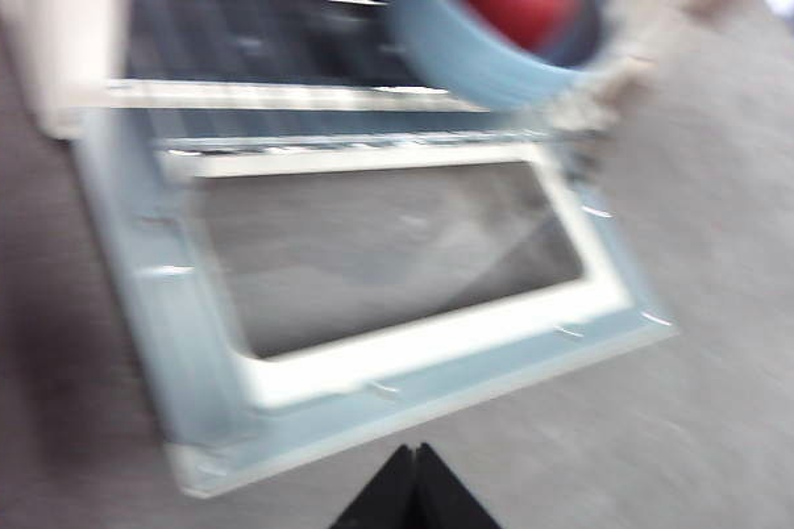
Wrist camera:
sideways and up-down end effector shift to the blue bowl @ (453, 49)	right 2 centimeters, up 9 centimeters
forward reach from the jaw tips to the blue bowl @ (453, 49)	24 centimeters
